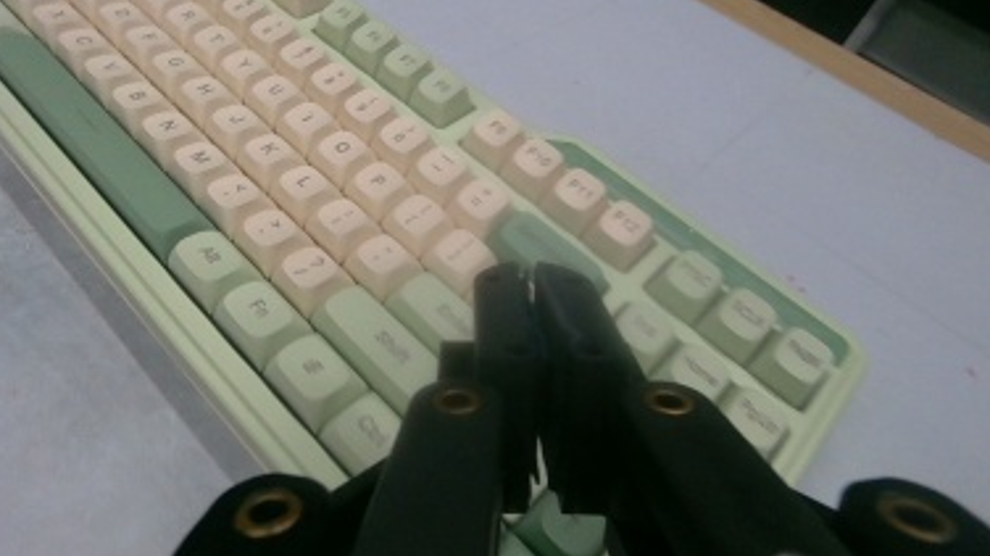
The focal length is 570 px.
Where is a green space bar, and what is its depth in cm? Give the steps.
Location: (159, 209)
Edge pixels: (72, 159), (115, 120)
Span in the image = sqrt((115 - 72)**2 + (159 - 120)**2) = 58 px
Real span ~ 1.8 cm
Depth = focal length * real span / span in the image = 570 * 1.8 / 58 = 17.7 cm
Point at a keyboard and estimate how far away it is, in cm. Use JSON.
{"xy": [290, 180], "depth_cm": 18.1}
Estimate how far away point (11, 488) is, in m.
0.14
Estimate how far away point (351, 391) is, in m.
0.15
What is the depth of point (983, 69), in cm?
125.2
